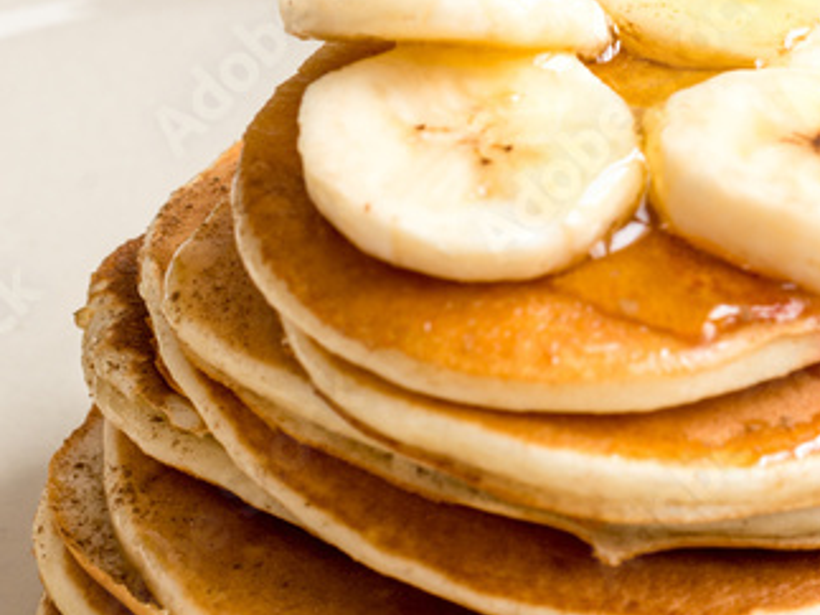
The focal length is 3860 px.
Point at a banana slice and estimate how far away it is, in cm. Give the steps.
Location: (470, 158)
Opposite edges: (300, 143), (643, 176)
Size in the image = √((643 - 300)² + (176 - 143)²) = 345 px
True size ≈ 3.0 cm
Depth = focal length × true size / size in the image = 3860 × 3.0 / 345 = 33.6 cm
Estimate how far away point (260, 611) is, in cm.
33.6
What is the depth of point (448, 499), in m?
0.331
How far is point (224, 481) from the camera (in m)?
0.346
